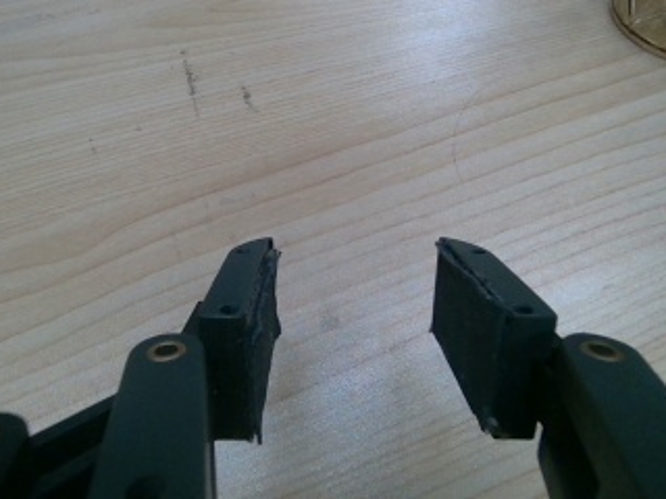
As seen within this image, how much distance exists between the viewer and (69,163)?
16.8 cm

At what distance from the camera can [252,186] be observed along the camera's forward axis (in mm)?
162

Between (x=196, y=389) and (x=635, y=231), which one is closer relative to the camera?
(x=196, y=389)

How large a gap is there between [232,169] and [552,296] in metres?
0.116

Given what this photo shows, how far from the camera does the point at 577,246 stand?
150 millimetres

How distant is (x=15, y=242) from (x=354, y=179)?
0.121 meters

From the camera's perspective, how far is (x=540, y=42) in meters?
0.198

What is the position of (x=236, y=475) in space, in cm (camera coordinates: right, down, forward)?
(-2.6, 6.0, 11.8)

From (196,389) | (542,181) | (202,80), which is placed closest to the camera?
(196,389)

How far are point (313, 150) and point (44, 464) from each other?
0.434 ft

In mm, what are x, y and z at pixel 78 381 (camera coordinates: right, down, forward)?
(-75, 39, 129)

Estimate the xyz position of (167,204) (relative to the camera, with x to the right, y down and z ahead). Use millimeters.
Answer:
(-59, -16, 158)

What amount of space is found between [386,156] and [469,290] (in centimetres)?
9.3

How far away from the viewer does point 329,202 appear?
6.24 inches

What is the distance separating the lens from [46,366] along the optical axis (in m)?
0.131

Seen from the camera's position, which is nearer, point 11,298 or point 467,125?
point 11,298

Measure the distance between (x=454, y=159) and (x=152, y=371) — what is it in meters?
0.135

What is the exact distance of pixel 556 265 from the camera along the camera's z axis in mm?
147

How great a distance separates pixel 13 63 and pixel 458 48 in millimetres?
198

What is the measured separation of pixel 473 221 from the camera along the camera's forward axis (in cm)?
15.5

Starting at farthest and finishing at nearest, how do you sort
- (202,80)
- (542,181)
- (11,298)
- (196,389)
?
1. (202,80)
2. (542,181)
3. (11,298)
4. (196,389)

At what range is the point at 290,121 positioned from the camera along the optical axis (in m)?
0.177

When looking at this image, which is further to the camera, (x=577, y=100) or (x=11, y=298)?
(x=577, y=100)
